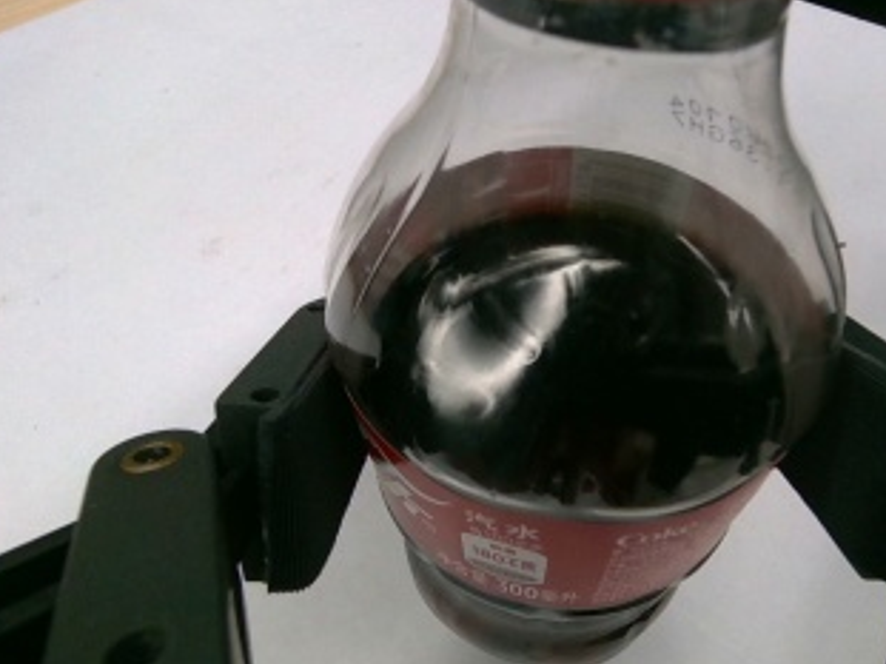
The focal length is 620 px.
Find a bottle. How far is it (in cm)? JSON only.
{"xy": [582, 309], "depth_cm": 6.5}
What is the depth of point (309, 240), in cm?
26.1
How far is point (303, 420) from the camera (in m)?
0.079
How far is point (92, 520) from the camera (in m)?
0.062
